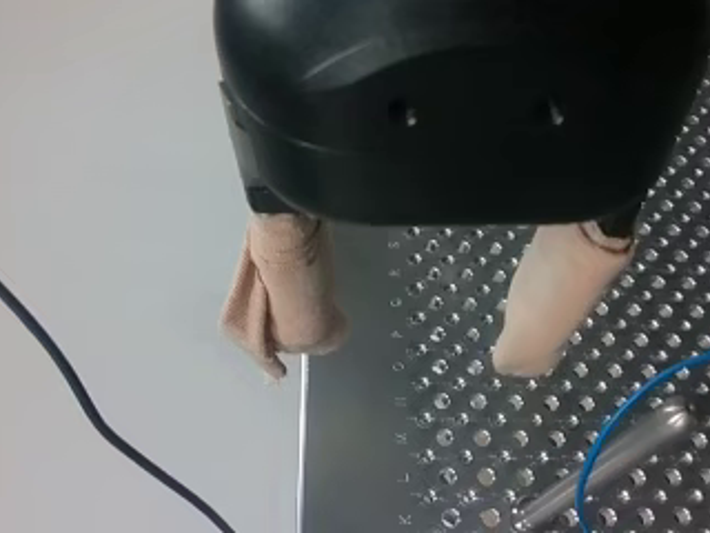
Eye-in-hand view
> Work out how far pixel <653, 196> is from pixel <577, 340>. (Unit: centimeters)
12.9 centimeters
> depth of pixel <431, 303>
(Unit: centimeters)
39.0 centimeters
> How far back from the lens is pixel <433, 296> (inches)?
15.4 inches
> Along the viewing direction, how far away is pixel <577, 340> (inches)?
15.1 inches
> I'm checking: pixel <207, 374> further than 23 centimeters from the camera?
Yes
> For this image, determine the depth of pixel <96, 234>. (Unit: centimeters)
40.1 centimeters
